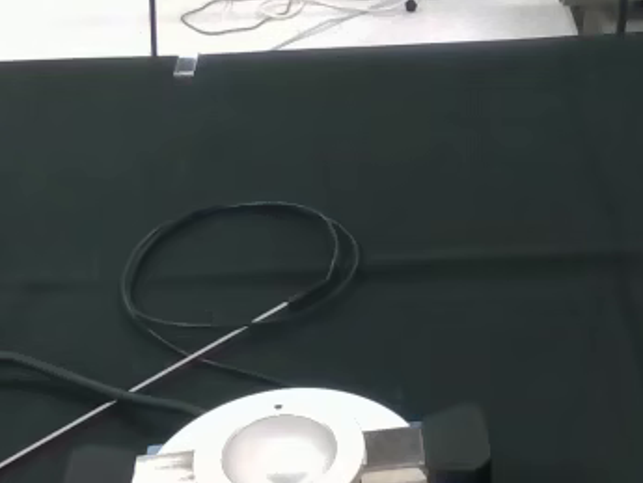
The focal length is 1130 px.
distance camera to the surface at [269, 82] = 103.2 centimeters
distance camera to the surface at [27, 319] = 79.3 centimeters
distance camera to the surface at [604, 340] = 72.5 centimeters
